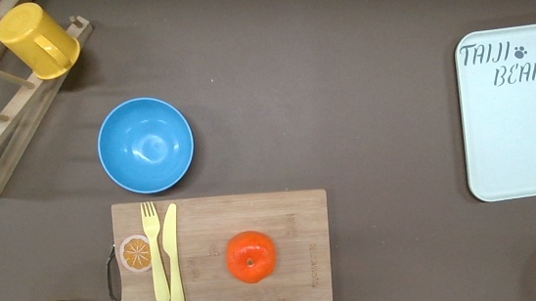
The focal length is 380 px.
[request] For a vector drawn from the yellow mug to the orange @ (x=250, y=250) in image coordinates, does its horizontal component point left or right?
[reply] Right.
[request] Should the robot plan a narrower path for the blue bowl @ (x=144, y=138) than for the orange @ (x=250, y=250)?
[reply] No.
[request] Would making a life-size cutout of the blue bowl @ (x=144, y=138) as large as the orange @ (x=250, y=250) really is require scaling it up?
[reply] No.
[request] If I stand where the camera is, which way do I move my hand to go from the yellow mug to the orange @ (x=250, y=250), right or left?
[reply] Right.
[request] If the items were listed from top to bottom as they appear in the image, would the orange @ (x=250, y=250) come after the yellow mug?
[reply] Yes.
